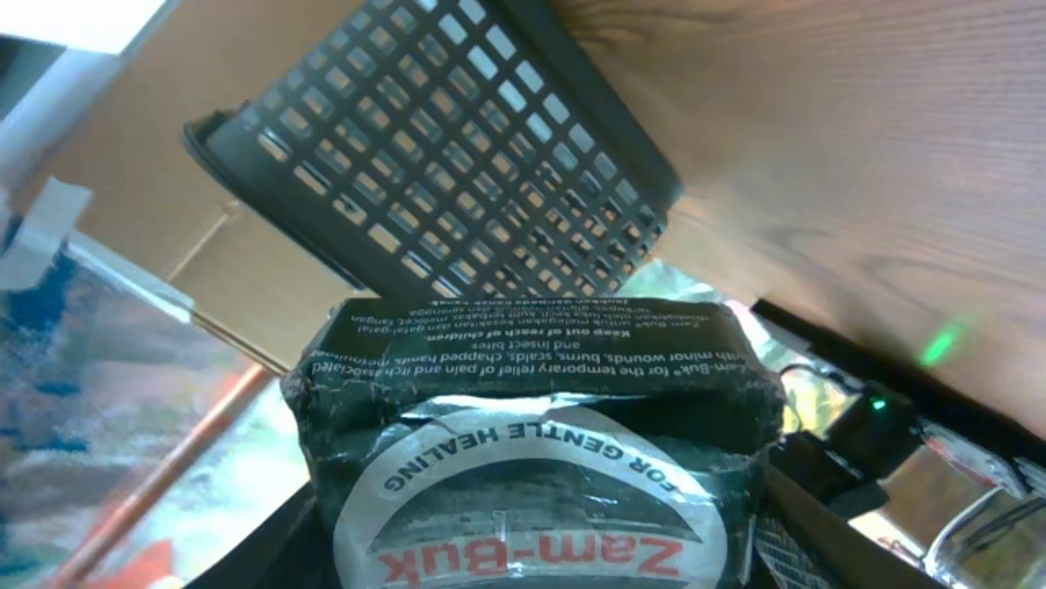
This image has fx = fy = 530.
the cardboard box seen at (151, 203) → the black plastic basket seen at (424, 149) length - 21.0 inches
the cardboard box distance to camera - 28.9 inches
